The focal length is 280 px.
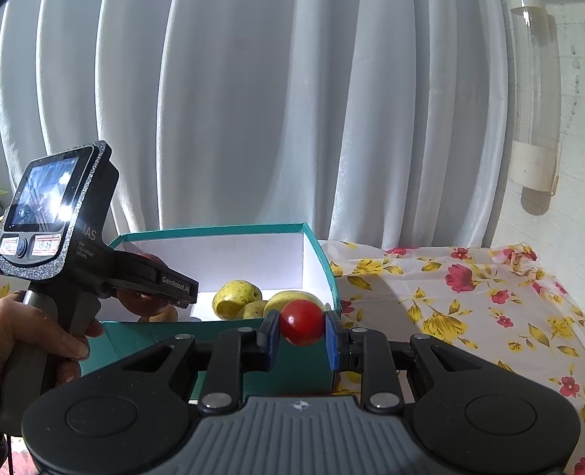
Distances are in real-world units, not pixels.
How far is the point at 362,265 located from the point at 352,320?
147mm

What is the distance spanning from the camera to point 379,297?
0.414m

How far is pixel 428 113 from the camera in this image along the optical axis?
46.1 cm

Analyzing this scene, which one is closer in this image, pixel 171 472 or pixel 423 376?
pixel 171 472

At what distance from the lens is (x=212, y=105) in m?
0.444

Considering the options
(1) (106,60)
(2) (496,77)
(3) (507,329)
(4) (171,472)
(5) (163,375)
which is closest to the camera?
(4) (171,472)

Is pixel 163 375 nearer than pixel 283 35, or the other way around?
pixel 163 375

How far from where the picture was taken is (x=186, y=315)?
0.375 metres

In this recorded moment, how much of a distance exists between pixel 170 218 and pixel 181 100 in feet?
0.725

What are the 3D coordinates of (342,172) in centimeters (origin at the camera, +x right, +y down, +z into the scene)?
(9.3, -12.3, 52.1)

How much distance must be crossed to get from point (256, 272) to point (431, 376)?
0.375 metres

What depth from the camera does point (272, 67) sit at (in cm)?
43.7

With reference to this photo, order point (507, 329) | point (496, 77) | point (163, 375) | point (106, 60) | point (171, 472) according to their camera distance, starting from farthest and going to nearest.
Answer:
point (496, 77) → point (106, 60) → point (507, 329) → point (163, 375) → point (171, 472)

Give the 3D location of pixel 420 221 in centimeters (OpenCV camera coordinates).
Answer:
(27.5, -3.6, 57.0)

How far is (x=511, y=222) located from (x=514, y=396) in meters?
0.635

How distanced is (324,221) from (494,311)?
1.192 feet

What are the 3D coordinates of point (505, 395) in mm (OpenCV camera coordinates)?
(50, 37, 45)

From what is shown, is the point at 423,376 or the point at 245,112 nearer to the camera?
the point at 423,376

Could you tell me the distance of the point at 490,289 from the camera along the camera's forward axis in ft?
1.342

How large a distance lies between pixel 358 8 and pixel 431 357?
562 millimetres

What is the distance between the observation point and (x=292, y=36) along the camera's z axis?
41.5 cm

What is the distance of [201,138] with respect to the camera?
46.5 centimetres

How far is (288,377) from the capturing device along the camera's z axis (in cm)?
24.1
